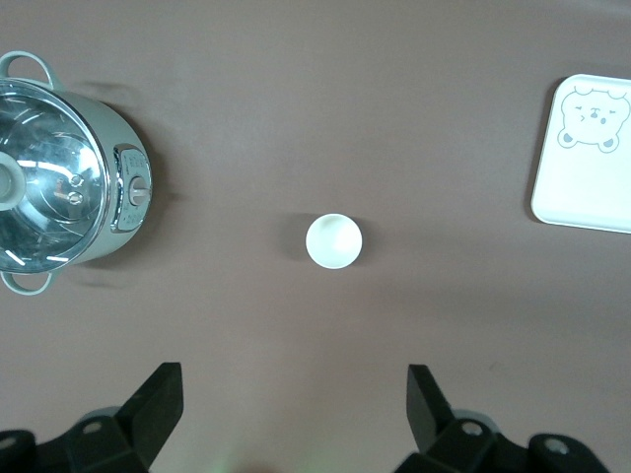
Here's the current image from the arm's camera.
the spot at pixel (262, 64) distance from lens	57.0 centimeters.
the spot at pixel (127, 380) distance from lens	66.0 centimeters.
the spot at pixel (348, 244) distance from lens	53.5 centimeters.
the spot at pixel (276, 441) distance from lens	67.1 centimeters.
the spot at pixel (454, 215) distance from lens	60.0 centimeters.
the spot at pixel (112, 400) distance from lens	66.6 centimeters.
